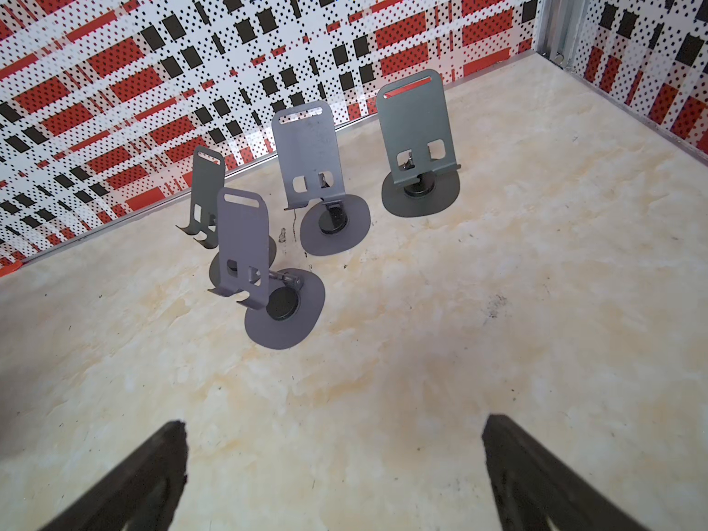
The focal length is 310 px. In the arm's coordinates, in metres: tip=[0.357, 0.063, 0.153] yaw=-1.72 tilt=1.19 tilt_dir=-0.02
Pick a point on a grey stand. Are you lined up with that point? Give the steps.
Grey stand: at (283, 302)
Spot straight below the gripper: (402, 495)
Gap right in the image ≈ -0.092 m
Gap up in the image ≈ 0.151 m
Image right, in the arm's axes = (cos(yaw), sin(yaw)) = (cos(-1.72), sin(-1.72)) = (-0.149, -0.989)
Image up, in the arm's axes = (-sin(yaw), cos(yaw)) = (0.989, -0.149)
Move = gap right × image right + gap up × image up = -0.092 × (-0.149, -0.989) + 0.151 × (0.989, -0.149) = (0.163, 0.068) m
Target = tip + move = (0.357, 0.063) + (0.163, 0.068) = (0.520, 0.131) m
Distance to move = √(0.163² + 0.068²) = 0.177 m
Lined up (within 0.02 m)? 0.177 ≥ 0.02, so no
